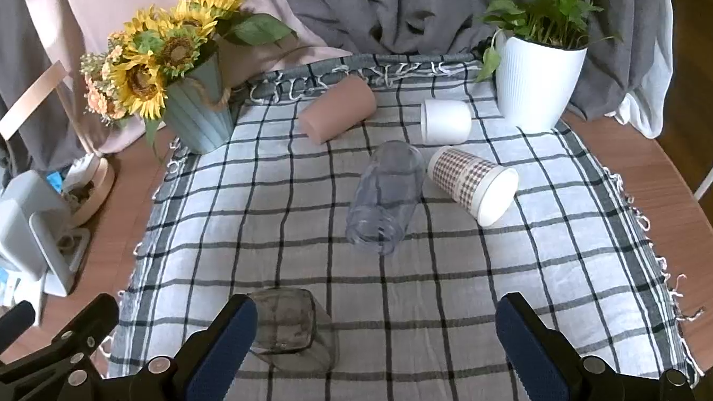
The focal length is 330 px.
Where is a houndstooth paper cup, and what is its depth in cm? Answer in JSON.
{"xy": [481, 185], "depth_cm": 33.1}
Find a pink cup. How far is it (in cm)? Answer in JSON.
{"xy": [345, 104], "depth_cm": 46.8}
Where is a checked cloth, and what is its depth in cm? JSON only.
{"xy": [422, 394], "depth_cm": 26.3}
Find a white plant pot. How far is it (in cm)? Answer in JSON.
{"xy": [534, 77], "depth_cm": 38.9}
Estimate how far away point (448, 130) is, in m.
0.428
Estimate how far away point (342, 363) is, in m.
0.290
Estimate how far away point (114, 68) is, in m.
0.298
